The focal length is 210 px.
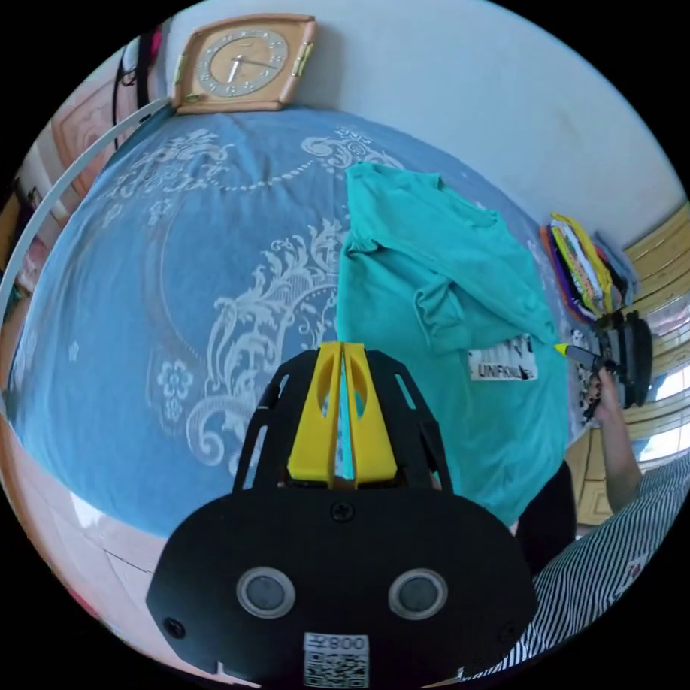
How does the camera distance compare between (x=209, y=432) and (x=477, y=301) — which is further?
(x=477, y=301)

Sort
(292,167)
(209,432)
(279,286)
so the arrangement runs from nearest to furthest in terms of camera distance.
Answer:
(209,432)
(279,286)
(292,167)

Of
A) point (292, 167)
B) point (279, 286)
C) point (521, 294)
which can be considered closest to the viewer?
point (279, 286)

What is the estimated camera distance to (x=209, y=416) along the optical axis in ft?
0.846

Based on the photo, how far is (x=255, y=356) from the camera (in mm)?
304

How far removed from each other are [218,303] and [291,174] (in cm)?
39.5

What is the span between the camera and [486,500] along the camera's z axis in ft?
1.129

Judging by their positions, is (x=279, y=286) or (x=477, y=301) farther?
(x=477, y=301)

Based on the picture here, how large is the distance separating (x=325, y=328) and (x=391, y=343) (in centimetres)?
12.1

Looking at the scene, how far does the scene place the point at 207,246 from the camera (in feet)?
1.059

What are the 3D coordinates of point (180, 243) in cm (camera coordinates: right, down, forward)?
(-32.0, -20.1, 30.8)

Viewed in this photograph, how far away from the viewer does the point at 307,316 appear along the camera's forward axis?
34.5 centimetres

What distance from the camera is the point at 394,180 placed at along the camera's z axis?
51.4 centimetres

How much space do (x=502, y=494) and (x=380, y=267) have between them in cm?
61.7

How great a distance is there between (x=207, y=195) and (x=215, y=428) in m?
0.487

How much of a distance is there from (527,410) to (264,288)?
68.9 cm

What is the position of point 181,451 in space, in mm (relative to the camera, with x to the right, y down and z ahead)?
(-240, 154, 228)

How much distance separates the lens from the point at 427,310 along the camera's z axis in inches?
15.40

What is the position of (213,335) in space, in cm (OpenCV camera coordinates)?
(-20.5, -1.6, 29.0)

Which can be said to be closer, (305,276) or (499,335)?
(305,276)

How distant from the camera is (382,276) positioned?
0.392 m

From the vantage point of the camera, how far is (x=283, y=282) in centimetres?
34.9

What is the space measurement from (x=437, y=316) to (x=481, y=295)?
16.2 cm
